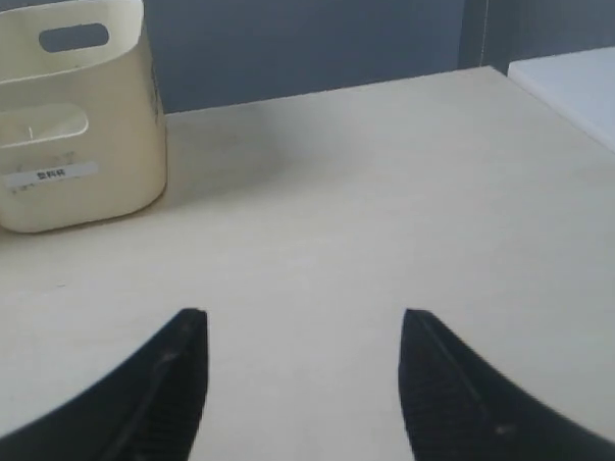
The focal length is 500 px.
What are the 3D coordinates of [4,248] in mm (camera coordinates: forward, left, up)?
(444, 264, -15)

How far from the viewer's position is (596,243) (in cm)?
38.8

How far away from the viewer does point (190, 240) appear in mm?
431

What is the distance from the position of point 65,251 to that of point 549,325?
0.379 m

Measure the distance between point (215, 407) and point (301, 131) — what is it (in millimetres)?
351

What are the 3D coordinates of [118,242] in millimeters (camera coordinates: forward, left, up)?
(438, 163, -10)

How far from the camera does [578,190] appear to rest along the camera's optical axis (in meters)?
0.442

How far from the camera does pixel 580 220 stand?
0.409m

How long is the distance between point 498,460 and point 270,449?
235 mm

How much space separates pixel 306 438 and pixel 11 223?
32.7 centimetres

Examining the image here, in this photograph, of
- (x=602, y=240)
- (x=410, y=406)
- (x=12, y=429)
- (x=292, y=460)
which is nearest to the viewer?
(x=410, y=406)

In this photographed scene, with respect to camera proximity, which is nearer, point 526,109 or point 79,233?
point 79,233

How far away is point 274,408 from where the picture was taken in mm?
301

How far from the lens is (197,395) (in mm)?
110

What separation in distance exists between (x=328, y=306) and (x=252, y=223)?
0.121m

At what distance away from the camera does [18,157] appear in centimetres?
40.2

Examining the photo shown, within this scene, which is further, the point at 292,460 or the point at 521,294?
the point at 521,294

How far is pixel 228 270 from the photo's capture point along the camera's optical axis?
0.397 meters

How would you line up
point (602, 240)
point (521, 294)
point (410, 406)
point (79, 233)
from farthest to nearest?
point (79, 233) > point (602, 240) > point (521, 294) > point (410, 406)

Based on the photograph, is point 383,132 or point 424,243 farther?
point 383,132

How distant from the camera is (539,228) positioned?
406mm

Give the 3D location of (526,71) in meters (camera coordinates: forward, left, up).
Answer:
(0.622, -0.273, 0.198)

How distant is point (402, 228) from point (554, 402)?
0.570ft
